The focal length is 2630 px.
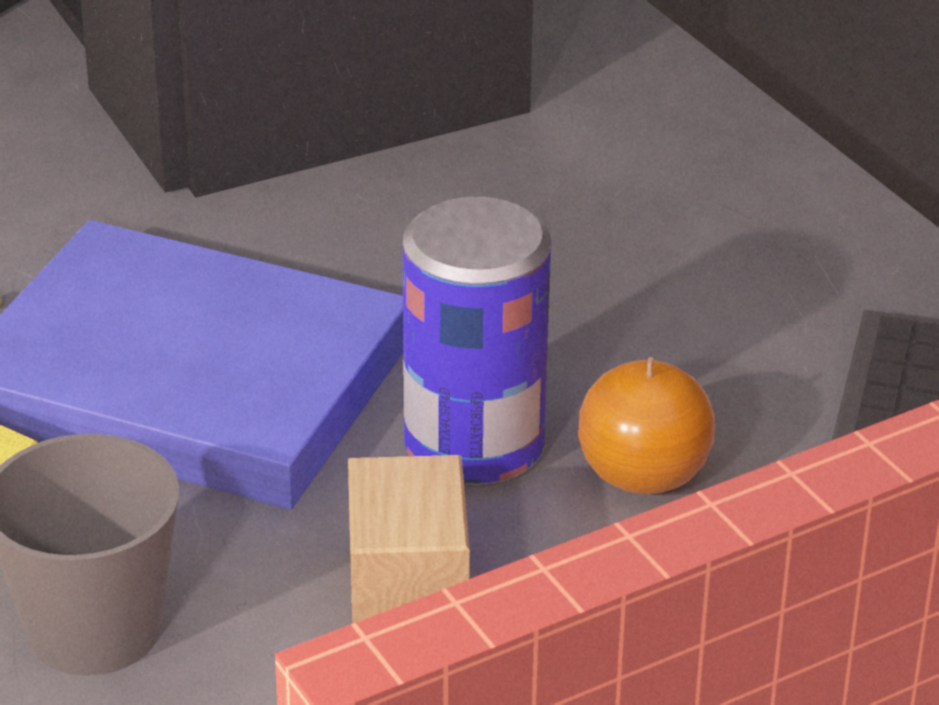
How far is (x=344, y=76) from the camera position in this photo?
1413mm

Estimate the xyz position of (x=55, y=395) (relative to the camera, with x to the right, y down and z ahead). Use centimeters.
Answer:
(-19.3, 2.0, 122.8)

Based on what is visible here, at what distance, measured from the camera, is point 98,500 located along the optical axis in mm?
1139

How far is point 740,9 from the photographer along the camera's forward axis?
1590 millimetres

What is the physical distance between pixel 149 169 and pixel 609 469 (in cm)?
36.6

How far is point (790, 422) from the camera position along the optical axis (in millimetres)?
1260

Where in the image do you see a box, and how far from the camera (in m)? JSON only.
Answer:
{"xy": [196, 358], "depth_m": 1.252}

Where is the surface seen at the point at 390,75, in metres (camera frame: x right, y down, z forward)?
(-0.043, -0.150, 1.426)

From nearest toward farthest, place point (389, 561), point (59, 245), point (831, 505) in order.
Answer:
1. point (831, 505)
2. point (389, 561)
3. point (59, 245)

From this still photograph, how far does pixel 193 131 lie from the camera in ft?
4.553

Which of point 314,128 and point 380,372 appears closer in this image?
point 380,372

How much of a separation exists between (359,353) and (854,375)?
0.238 m

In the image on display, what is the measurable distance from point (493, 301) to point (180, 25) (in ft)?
0.972

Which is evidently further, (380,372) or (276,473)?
(380,372)

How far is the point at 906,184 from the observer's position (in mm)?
1494

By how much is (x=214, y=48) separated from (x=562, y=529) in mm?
340

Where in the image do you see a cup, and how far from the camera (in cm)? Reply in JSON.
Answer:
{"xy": [80, 517], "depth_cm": 114.2}

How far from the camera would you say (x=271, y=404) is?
1.224 metres

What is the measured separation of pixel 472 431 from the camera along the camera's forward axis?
1195 mm
